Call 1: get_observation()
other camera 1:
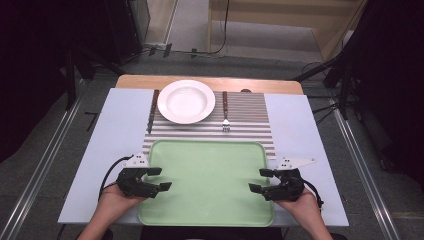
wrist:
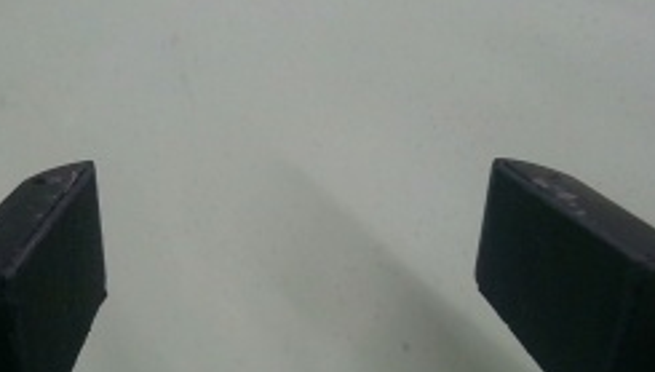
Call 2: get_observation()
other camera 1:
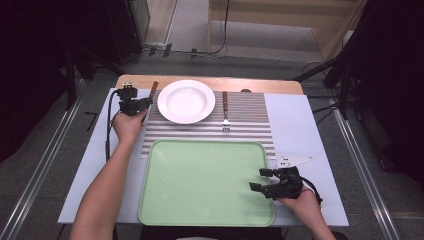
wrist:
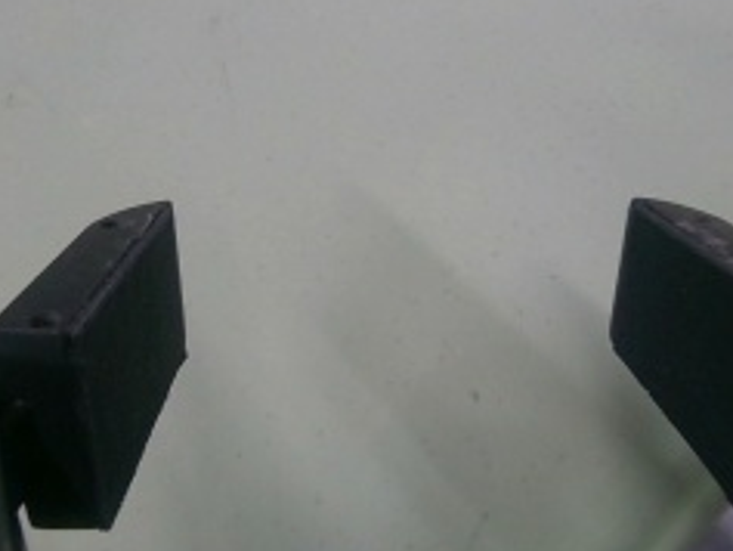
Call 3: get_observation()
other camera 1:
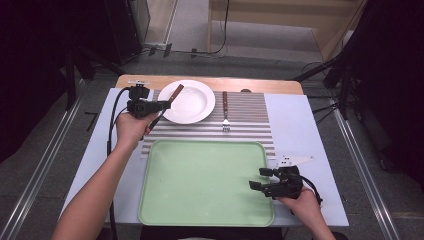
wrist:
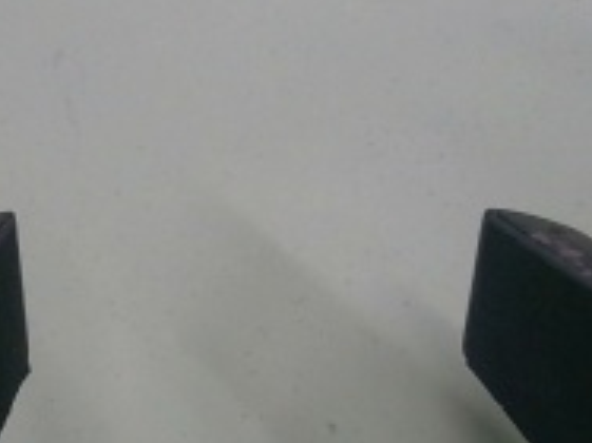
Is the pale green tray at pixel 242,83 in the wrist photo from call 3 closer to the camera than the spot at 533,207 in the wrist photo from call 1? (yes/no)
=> No.
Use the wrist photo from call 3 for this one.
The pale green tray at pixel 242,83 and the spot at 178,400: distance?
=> 0.080 metres.
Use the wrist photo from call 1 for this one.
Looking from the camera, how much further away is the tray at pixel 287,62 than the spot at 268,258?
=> 0.035 metres.
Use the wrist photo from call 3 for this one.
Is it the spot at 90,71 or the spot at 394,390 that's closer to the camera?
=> The spot at 394,390.
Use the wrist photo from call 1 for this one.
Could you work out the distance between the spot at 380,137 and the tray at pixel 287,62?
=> 0.044 metres.
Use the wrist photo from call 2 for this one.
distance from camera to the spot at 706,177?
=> 0.125 metres.
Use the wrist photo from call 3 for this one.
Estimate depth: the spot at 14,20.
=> 0.210 metres.
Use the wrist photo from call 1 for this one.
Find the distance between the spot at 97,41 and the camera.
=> 0.214 metres.
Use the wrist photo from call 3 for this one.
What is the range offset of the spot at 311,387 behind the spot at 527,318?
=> 0.034 metres.
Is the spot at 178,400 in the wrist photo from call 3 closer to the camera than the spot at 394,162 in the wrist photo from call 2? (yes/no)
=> Yes.
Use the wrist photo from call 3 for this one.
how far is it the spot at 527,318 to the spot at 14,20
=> 0.184 metres.
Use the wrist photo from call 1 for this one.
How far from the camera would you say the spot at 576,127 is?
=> 0.155 metres.
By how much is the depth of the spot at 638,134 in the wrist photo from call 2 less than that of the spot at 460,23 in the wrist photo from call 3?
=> 0.028 metres.
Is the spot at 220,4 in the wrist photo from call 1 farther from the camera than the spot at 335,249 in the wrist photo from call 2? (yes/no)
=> Yes.
